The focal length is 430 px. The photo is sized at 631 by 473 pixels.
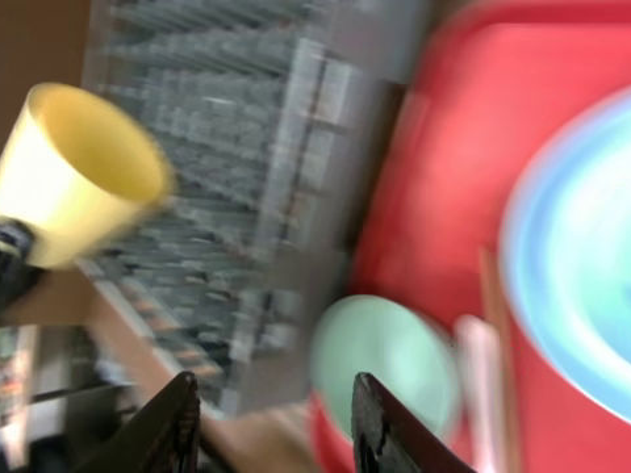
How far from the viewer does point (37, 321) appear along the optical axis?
0.775 meters

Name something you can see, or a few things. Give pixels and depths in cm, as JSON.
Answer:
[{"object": "saucer", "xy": [384, 361], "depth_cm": 36.6}, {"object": "cup", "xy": [75, 172], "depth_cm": 18.9}, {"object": "rack", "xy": [228, 158], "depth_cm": 50.1}, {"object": "plate", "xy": [607, 264], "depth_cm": 26.2}]

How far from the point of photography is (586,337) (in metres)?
0.269

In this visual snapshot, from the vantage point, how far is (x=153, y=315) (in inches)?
20.12

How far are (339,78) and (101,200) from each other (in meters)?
0.200

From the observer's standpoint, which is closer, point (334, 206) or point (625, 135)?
point (625, 135)

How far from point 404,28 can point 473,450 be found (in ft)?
1.059

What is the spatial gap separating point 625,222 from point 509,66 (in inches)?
4.96

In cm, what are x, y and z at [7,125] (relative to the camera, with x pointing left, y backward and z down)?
(50.7, -65.1, -18.3)

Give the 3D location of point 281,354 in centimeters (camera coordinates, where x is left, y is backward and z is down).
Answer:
(3.0, -37.8, 10.4)

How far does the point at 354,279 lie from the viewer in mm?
376

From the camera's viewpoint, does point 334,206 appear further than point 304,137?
Yes

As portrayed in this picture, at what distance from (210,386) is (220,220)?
0.194 m

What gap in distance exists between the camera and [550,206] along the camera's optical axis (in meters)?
0.279

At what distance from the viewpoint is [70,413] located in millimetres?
2033

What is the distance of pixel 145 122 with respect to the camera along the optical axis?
61.7 cm

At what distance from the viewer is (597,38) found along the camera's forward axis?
271mm

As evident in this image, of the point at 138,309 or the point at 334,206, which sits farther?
the point at 138,309
